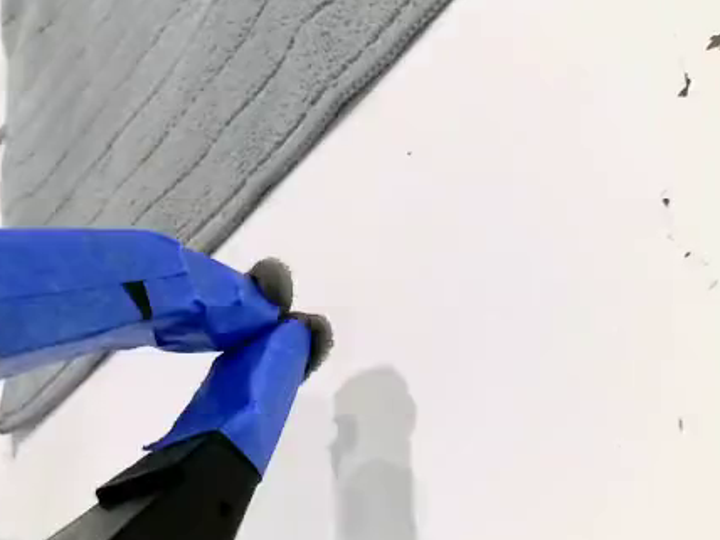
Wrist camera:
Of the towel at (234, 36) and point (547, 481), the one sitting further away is the towel at (234, 36).
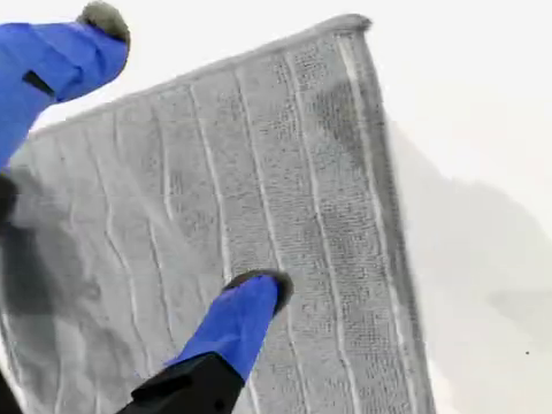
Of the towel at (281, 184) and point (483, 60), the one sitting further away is the towel at (281, 184).
